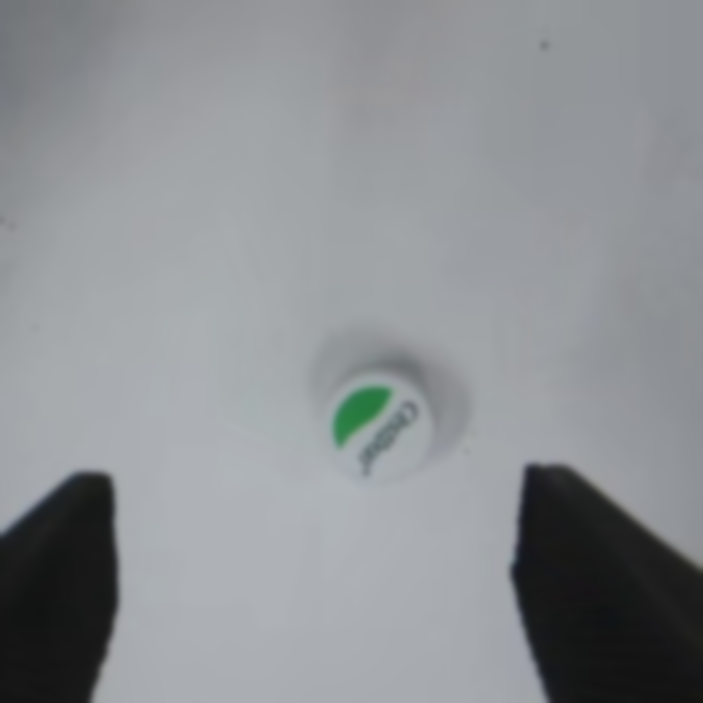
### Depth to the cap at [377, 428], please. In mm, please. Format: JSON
{"result_mm": 206}

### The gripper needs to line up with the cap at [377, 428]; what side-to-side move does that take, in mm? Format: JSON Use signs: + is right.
{"right_mm": 17}

